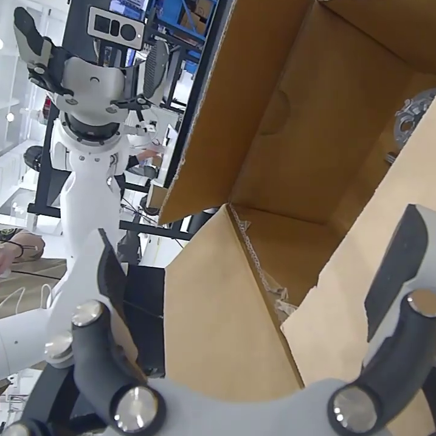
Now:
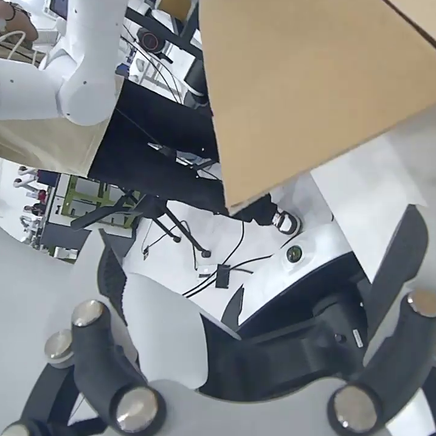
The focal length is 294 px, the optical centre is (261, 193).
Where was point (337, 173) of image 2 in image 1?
hidden
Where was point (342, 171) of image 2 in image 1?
hidden
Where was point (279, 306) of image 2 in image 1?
out of view
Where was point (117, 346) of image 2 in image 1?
on the gripper
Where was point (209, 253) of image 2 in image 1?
hidden
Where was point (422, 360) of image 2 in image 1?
on the gripper
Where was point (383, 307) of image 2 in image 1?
on the gripper
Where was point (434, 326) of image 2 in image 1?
on the gripper
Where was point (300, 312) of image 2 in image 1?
out of view
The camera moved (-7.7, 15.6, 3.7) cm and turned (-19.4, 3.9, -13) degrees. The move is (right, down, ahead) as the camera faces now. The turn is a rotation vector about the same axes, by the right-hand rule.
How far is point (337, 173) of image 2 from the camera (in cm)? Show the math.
Match in image 1: hidden, so can't triangulate
Estimated depth ≈ 36.9 cm
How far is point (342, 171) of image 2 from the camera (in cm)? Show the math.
Match in image 1: hidden, so can't triangulate
Estimated depth ≈ 36.4 cm
